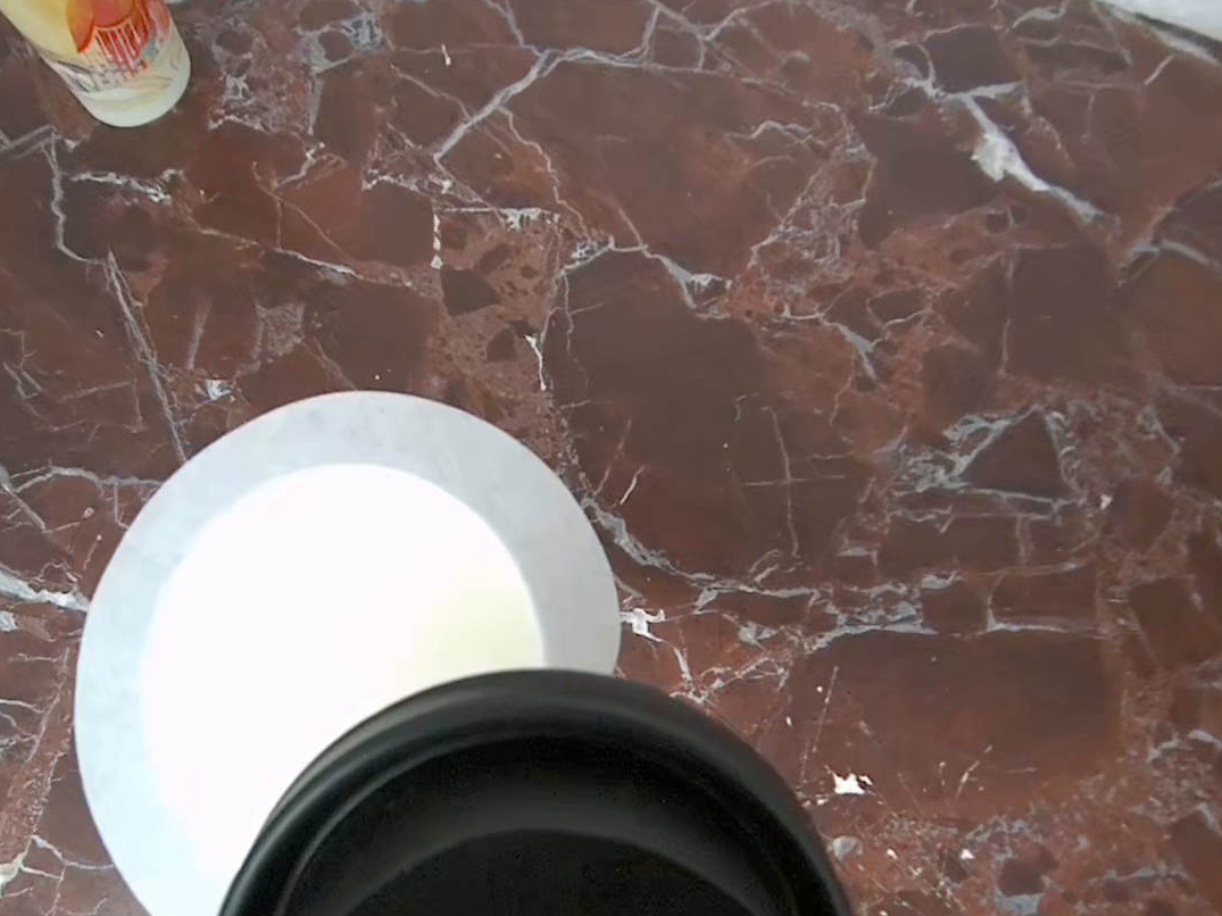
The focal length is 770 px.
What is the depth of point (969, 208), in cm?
37.3
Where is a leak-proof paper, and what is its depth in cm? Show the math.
Position in the image: (335, 583)
Edge pixels: (82, 786), (546, 465)
Size in the image = √((546 - 82)² + (786 - 465)²) = 564 px
Real size ≈ 12.0 cm
Depth = focal length · real size / size in the image = 770 · 12.0 / 564 = 16.4 cm
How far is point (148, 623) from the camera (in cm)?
17.3
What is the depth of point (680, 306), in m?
0.369
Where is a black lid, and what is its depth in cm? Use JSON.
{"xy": [532, 899], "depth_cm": 8.3}
